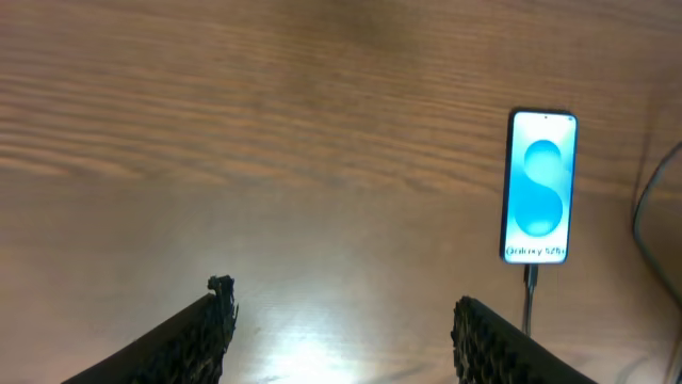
Distance from the fingertips to the phone at column 544, row 128: 34.8 cm.
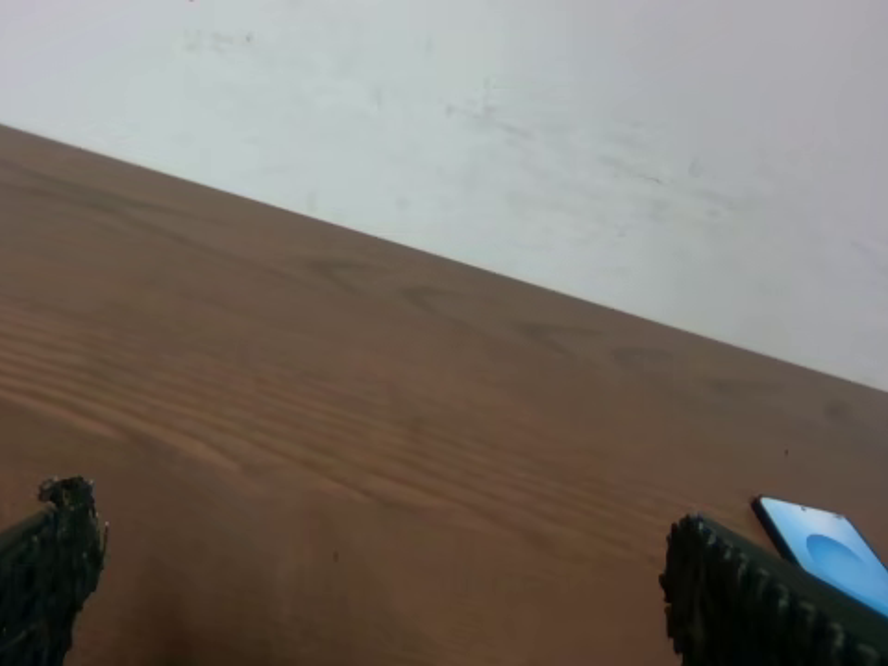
Distance from the fingertips to the phone at column 818, row 542: 43.0 cm.
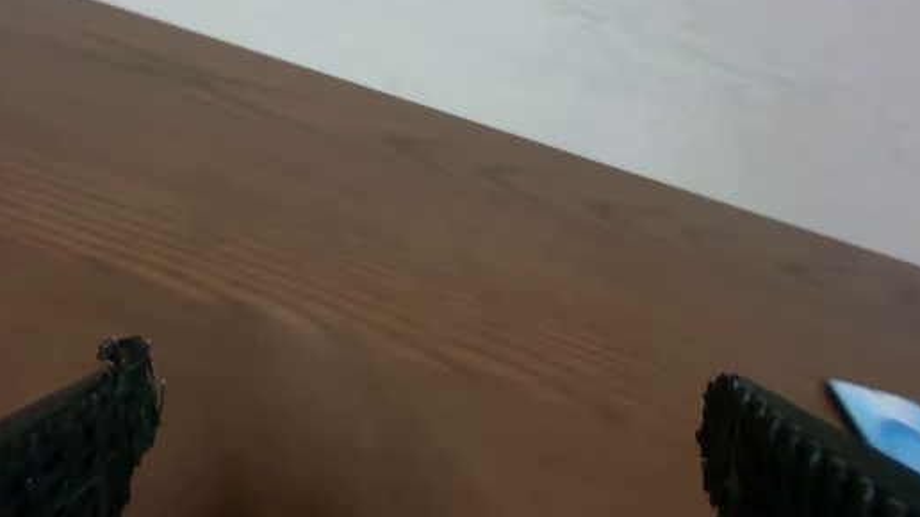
Distance from the fingertips to the phone at column 894, row 423: 44.8 cm.
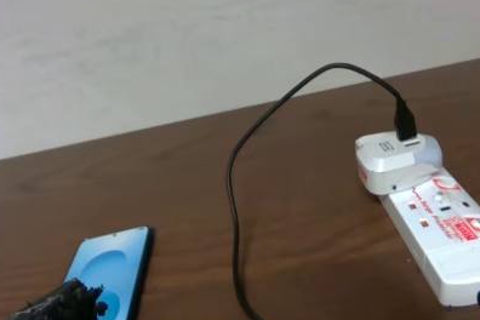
Distance from the fingertips to the phone at column 113, row 255: 30.4 cm.
